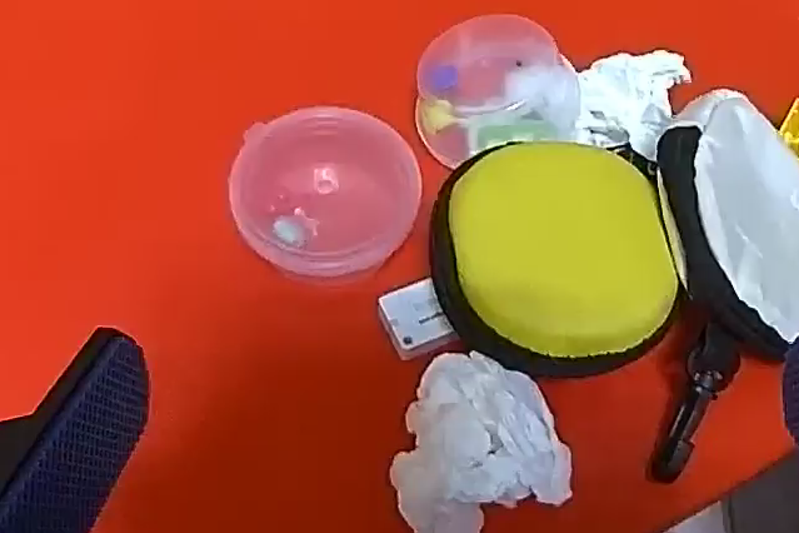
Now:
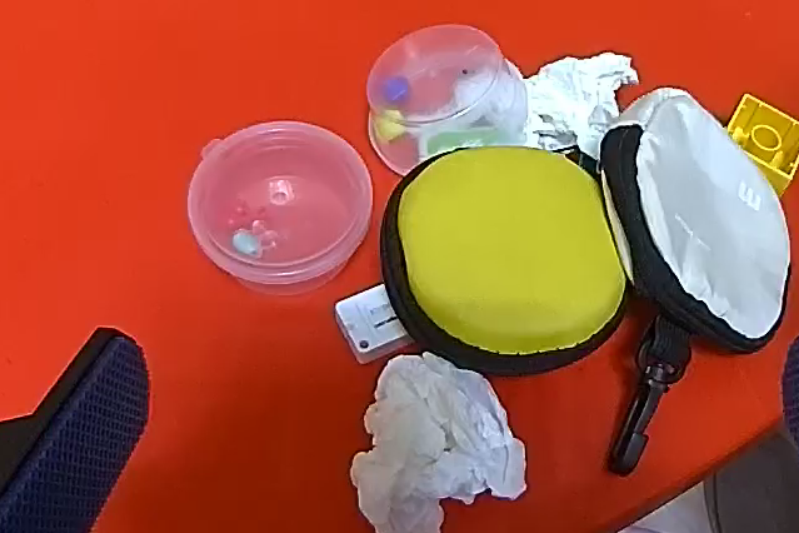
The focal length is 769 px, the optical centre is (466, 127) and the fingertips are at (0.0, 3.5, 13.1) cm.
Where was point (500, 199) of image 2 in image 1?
[551, 196]
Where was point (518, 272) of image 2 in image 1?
[568, 271]
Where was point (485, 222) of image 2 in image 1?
[536, 219]
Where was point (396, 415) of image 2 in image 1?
[440, 415]
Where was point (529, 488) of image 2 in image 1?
[574, 495]
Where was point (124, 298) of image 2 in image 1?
[157, 285]
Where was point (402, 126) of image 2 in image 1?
[450, 117]
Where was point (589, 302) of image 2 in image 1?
[640, 305]
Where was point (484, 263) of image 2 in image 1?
[534, 261]
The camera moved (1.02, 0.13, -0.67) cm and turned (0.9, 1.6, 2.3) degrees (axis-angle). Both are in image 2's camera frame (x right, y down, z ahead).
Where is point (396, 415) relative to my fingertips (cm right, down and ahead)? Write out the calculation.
In image 1: (440, 415)
Lens distortion: too large to triangulate
Estimated depth ≈ 20.1 cm
Right of the camera ≈ -1.9 cm
Down from the camera ≈ 7.9 cm
From the fingertips = (right, down, depth) - fingertips = (-1.9, 7.9, 20.1) - (0.0, 3.5, 13.1) = (-1.9, 4.4, 7.0) cm
If I closed now, would that point be between the fingertips? no
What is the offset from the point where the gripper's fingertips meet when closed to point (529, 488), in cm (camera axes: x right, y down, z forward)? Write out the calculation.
In image 1: (574, 495)
Lens distortion: too large to triangulate
Estimated depth ≈ 21.0 cm
Right of the camera ≈ 1.9 cm
Down from the camera ≈ 10.7 cm
From the fingertips = (right, down, depth) - fingertips = (1.9, 10.7, 21.0) - (0.0, 3.5, 13.1) = (1.9, 7.2, 7.9) cm
If I closed now, would that point be between the fingertips? no
